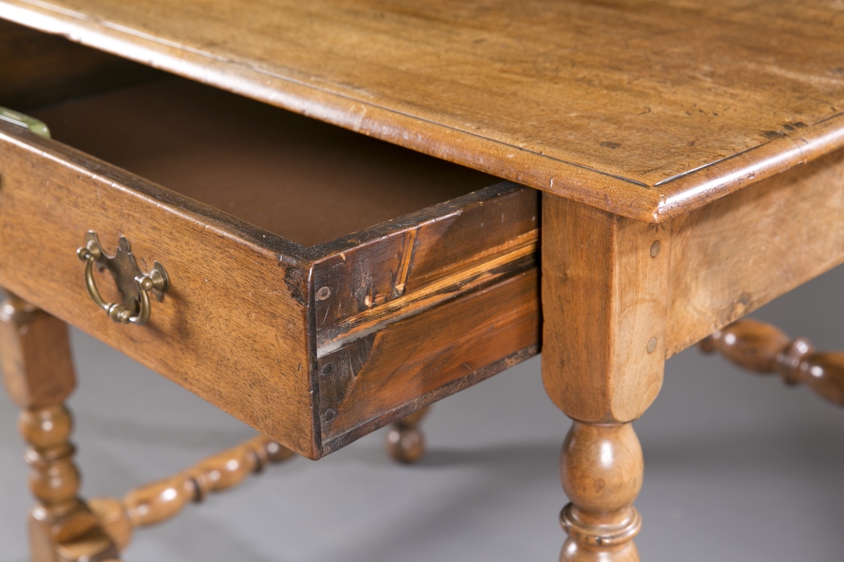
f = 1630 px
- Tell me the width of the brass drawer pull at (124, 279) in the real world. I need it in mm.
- It's about 66 millimeters across.
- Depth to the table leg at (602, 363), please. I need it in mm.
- Close to 1054 millimeters.
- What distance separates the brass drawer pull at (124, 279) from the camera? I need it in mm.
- 1086 millimeters or so.
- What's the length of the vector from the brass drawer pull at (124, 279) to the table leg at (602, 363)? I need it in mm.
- Around 322 millimeters, point to point.
